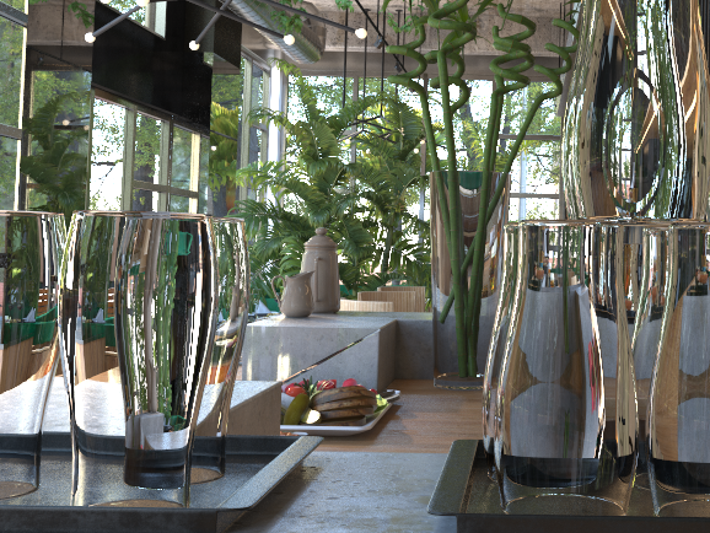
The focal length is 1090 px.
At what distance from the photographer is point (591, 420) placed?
73 centimetres

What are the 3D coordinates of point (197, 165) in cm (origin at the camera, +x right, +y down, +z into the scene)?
(-154, -102, 1126)

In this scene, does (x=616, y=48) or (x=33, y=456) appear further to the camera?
(x=33, y=456)

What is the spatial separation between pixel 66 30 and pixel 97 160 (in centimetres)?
196

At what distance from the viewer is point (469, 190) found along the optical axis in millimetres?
2548

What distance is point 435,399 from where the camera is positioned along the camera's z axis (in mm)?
2453

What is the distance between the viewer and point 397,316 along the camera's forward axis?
2966 mm

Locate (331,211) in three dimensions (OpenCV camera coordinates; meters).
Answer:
(-0.22, -0.54, 10.95)

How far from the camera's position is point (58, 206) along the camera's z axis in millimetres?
7878

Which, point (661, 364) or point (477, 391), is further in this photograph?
point (477, 391)

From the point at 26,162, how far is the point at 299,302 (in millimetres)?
4973

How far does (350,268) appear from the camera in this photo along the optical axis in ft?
37.4

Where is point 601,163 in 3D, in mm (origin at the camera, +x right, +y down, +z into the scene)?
(169, -71, 741)

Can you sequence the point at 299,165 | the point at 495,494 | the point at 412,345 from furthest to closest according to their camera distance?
the point at 299,165 → the point at 412,345 → the point at 495,494

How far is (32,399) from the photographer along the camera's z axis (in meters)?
0.86

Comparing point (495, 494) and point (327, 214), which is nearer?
point (495, 494)

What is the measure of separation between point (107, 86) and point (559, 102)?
14.0 ft

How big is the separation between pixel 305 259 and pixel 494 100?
0.78 metres

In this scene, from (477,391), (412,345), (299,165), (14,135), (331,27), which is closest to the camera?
(477,391)

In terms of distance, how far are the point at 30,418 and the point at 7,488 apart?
5 centimetres

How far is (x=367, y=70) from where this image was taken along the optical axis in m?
15.2

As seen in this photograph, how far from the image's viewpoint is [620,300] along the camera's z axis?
76 centimetres

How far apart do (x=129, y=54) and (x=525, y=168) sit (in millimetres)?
6672
